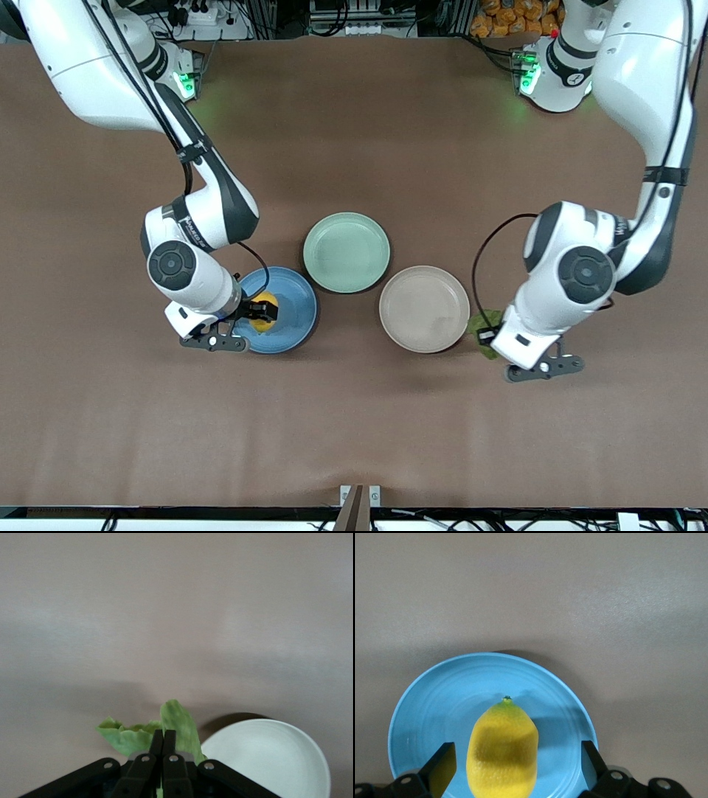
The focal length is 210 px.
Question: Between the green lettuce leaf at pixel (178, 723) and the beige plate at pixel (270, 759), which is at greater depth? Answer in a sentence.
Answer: The more distant is the beige plate.

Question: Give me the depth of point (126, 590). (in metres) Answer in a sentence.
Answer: It's roughly 0.28 meters from the lens.

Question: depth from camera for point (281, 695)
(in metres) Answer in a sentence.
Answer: It's 0.30 meters away.

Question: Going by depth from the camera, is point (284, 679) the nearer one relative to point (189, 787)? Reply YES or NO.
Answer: NO

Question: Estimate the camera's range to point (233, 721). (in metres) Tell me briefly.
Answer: Roughly 0.30 meters from the viewpoint.

